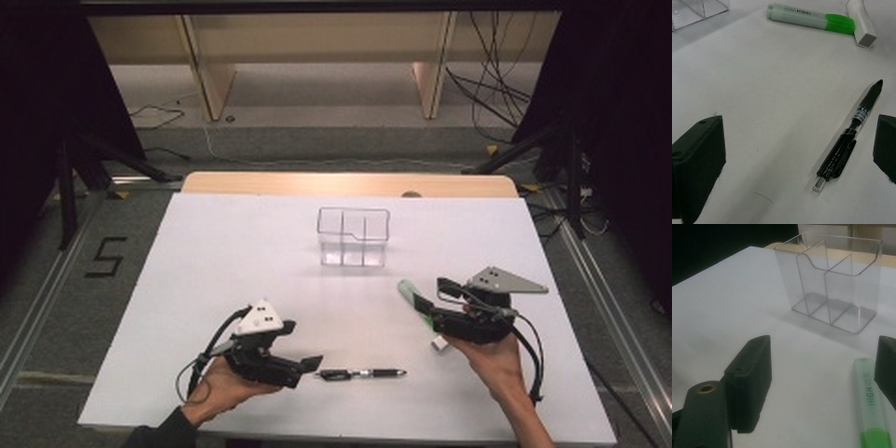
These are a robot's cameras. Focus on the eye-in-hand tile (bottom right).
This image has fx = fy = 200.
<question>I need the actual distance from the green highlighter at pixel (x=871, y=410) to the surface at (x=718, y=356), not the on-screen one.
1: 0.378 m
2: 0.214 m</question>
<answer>2: 0.214 m</answer>
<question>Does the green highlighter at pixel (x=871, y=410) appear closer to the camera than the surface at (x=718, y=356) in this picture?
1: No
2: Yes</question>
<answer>2: Yes</answer>
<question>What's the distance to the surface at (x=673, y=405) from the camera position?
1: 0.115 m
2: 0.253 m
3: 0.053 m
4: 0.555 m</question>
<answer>2: 0.253 m</answer>
